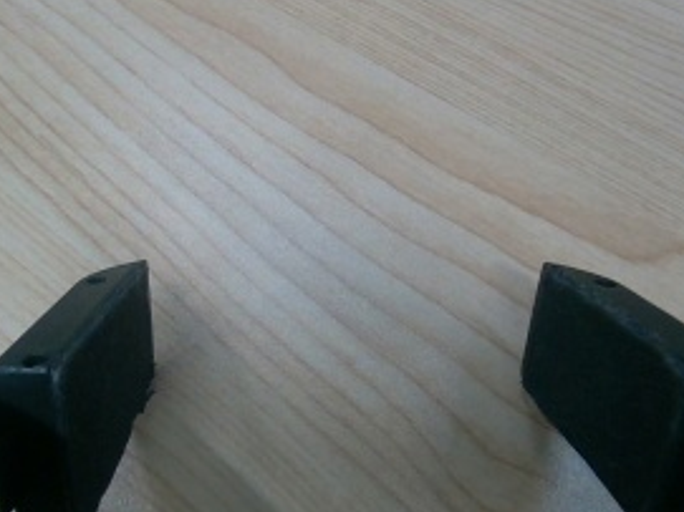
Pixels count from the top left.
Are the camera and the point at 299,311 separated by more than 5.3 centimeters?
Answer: yes
